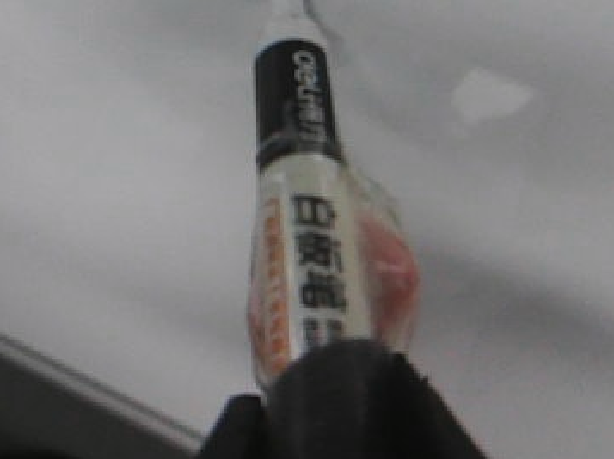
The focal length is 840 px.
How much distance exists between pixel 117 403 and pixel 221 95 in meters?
0.194

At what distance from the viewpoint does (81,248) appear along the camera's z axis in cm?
28.8

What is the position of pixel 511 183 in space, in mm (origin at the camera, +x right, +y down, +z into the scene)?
(45, -10, 186)

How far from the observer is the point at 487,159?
0.606ft

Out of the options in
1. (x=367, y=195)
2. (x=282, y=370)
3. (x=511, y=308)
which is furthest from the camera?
(x=511, y=308)

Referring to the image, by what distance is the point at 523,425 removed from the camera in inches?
9.67

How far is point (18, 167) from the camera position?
0.887ft

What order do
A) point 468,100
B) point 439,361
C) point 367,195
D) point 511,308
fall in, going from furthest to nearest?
point 439,361, point 511,308, point 468,100, point 367,195

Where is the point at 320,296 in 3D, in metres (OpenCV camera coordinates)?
(0.002, 0.010, 0.124)

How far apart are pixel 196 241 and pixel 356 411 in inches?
6.17

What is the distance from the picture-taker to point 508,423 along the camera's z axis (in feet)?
0.816

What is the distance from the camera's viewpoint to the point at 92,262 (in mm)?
291

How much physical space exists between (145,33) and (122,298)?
0.394 ft

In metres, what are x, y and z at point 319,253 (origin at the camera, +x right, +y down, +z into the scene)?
(0.002, 0.004, 0.129)

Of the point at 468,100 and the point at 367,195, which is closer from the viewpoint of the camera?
the point at 367,195

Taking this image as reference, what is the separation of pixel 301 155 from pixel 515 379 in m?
0.120

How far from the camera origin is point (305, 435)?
3.88 inches

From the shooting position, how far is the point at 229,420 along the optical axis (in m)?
0.107

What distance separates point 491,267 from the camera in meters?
0.207

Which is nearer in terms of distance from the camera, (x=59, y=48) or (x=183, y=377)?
(x=59, y=48)

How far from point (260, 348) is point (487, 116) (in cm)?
7.9

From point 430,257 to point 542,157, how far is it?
46 mm

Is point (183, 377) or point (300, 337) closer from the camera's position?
point (300, 337)
